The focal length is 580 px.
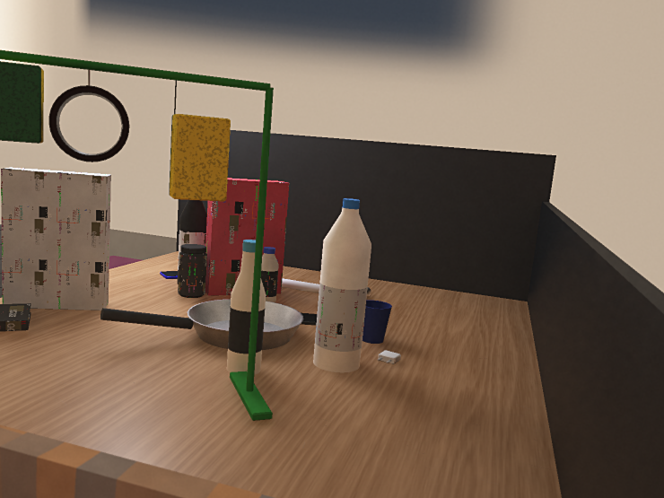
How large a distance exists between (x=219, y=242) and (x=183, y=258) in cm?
10.0

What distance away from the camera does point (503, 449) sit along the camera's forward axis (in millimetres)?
823

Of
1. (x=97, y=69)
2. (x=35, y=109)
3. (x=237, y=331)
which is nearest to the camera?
(x=35, y=109)

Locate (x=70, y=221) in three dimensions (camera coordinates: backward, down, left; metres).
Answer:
(-1.245, -0.060, 0.565)

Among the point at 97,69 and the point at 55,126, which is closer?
the point at 55,126

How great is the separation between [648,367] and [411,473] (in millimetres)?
390

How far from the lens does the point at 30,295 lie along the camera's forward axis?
1.26m

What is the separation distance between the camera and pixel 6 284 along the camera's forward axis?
4.078ft

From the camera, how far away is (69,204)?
1.24m

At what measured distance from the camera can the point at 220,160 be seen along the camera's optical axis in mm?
794

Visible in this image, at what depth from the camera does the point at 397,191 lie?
1813 millimetres

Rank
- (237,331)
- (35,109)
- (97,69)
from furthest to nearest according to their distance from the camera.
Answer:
(237,331), (97,69), (35,109)

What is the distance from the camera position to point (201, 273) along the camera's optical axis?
1.46 m

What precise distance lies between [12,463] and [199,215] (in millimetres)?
1241

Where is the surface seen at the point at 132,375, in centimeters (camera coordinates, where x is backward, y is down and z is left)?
(-95.9, 21.0, 33.2)

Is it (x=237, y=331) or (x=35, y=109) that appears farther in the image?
(x=237, y=331)

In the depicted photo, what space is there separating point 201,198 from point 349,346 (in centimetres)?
41.3

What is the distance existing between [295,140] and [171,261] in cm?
56.0

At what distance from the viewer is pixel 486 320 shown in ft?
4.91

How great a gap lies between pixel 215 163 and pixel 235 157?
3.884 feet

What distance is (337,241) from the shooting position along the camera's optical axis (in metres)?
1.02

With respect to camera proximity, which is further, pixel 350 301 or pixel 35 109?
pixel 350 301

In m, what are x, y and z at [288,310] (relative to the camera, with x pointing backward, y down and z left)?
(-1.286, 0.137, 0.097)
